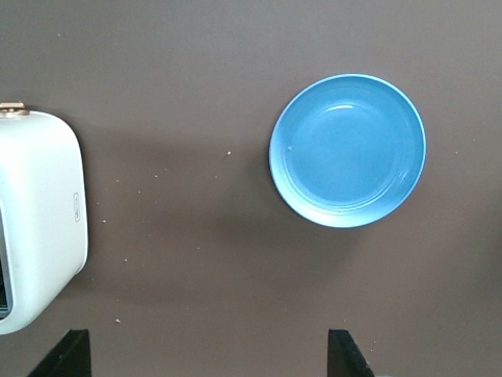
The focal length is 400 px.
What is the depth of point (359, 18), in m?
0.493
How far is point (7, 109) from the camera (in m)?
0.479
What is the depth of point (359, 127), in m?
0.520
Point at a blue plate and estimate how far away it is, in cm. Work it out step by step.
Location: (349, 143)
Edge pixels: (292, 206), (403, 94)
Apparent size = √((403 − 292)² + (206 − 94)²) = 158 px
True size ≈ 19.7 cm
Distance = focal length × true size ÷ apparent size = 400 × 19.7 ÷ 158 = 49.9 cm
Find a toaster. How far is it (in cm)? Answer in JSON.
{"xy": [5, 169], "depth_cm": 37.8}
